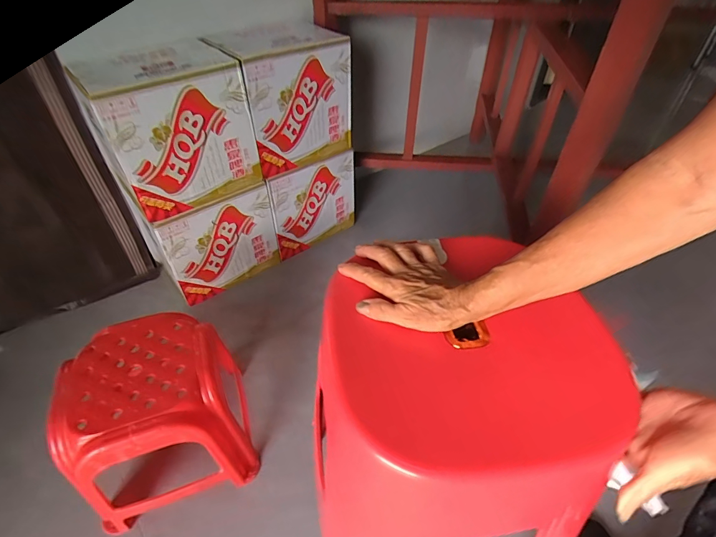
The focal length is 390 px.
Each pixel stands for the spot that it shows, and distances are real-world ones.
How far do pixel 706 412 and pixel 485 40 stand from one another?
68.91 inches

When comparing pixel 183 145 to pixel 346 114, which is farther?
pixel 346 114

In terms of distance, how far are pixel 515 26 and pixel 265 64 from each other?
93.4cm

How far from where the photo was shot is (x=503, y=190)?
130.8cm

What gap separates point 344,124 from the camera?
1105 millimetres

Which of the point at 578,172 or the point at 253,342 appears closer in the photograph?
the point at 578,172

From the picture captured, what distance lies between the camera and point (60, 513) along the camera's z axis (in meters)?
0.743

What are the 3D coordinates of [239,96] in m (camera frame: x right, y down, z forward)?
(-0.256, -0.371, 0.848)

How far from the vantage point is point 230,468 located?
28.15 inches

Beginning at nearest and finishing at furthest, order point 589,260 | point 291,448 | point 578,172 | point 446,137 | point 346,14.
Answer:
point 589,260 → point 578,172 → point 291,448 → point 346,14 → point 446,137

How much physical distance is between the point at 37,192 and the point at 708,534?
53.43 inches

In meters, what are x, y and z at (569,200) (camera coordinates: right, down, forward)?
(0.397, -0.128, 0.738)

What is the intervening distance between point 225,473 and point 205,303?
51.0 cm

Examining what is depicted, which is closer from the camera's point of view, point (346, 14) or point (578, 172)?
point (578, 172)

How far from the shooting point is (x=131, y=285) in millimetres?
1189

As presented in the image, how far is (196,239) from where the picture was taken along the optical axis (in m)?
0.984

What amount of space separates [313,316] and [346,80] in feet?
2.401

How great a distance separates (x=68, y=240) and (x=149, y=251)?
192mm

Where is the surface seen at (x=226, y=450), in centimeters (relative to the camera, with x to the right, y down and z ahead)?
(-23.4, 32.3, 69.9)

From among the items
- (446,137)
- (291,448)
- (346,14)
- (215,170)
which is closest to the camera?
(291,448)

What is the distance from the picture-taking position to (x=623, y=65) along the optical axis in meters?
0.596

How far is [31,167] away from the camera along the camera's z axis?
880 mm

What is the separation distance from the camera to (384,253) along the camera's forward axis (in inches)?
16.98
